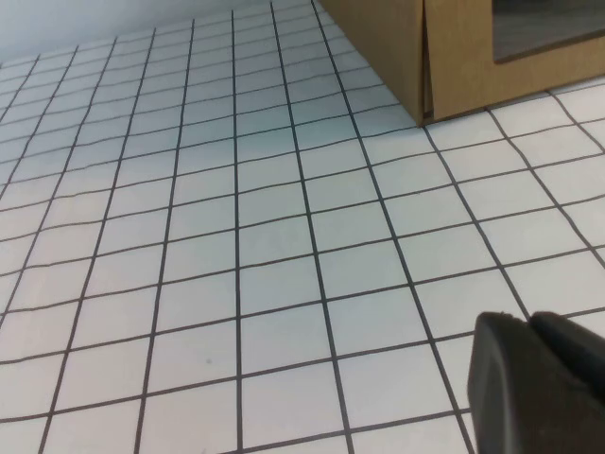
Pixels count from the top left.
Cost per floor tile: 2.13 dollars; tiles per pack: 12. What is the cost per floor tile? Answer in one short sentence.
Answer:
Each floor tile costs 2.13 dollars.
Need the camera-distance difference: the spot near x=237, y=237 minus the spot at pixel x=522, y=267.
Answer:
2 inches
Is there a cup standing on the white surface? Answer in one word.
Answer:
No
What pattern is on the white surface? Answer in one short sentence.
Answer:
It has a grid of thin black lines.
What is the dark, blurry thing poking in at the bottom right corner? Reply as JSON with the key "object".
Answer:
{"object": "gripper"}
